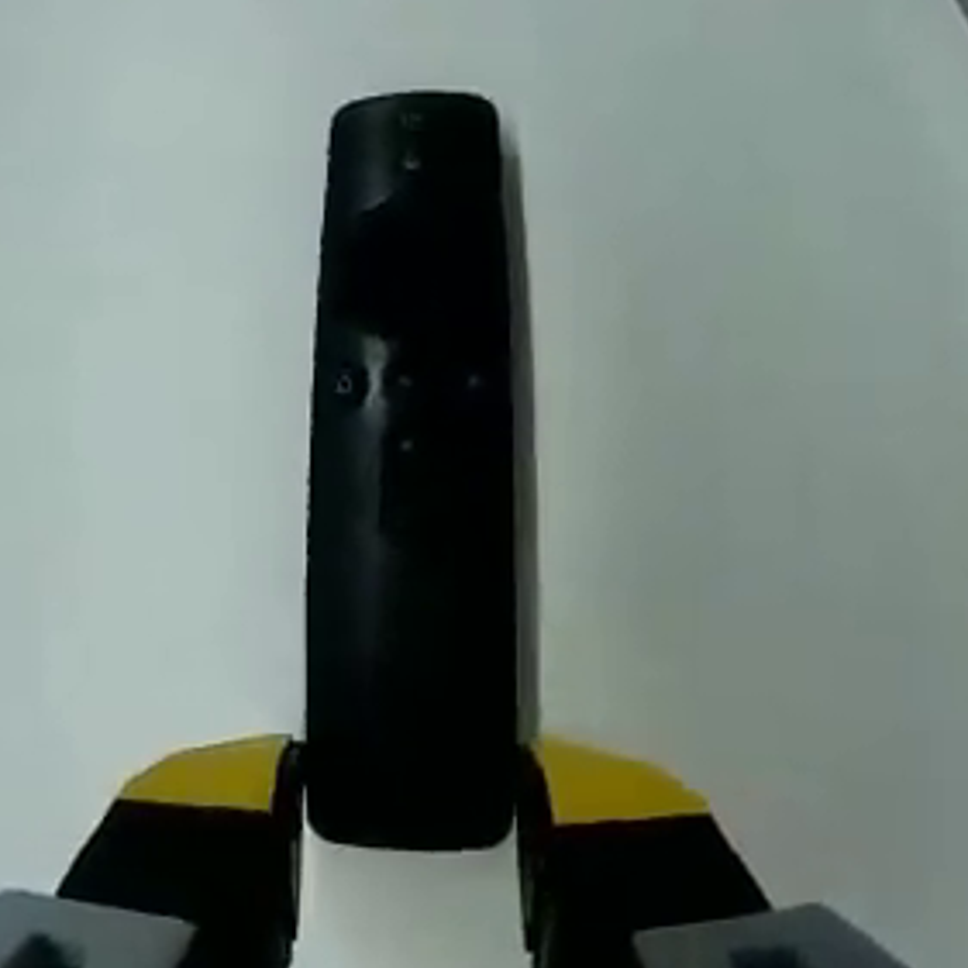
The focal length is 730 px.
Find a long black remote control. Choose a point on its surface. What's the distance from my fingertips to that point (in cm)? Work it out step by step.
Where the fingertips would meet: pixel (405, 663), depth ≈ 12.4 cm
Long black remote control: pixel (415, 425), depth ≈ 12.7 cm
Ahead = object depth - fingertip depth = 12.7 - 12.4 = 0.3 cm
Right of the fingertips ≈ 0.2 cm
Down from the fingertips ≈ -4.3 cm
Total distance = √(ahead² + right² + down²) = √(0.3² + 0.2² + (-4.3)²) = 4.3 cm
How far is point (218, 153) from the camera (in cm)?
16.6
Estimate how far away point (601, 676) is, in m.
0.13
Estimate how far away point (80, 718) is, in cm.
13.0
